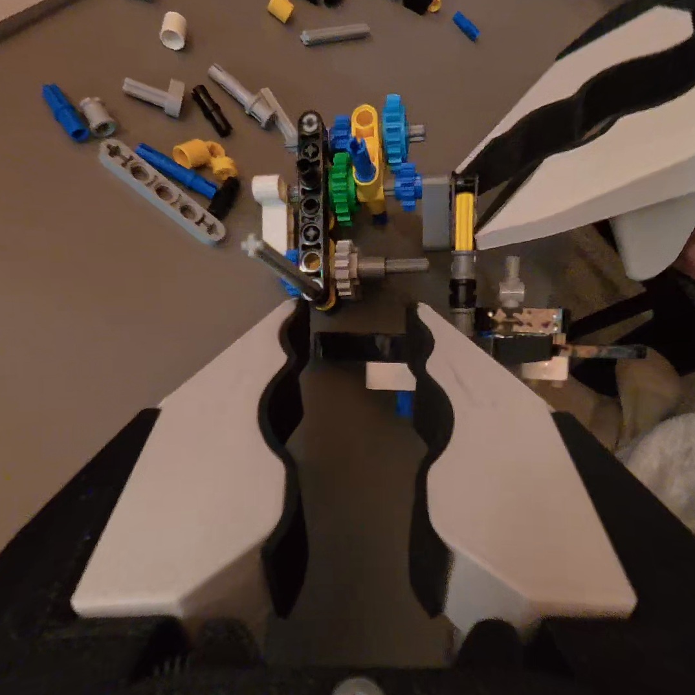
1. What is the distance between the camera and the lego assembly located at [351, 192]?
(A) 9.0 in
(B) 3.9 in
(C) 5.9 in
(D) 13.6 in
C
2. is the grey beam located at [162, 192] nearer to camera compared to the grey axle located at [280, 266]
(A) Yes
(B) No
B
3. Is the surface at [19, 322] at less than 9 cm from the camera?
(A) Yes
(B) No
B
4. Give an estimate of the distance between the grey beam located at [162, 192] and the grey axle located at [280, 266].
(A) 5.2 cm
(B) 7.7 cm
A
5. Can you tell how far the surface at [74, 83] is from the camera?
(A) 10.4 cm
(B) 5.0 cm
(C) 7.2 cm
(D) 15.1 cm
D
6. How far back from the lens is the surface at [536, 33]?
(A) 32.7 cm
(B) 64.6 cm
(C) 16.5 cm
A
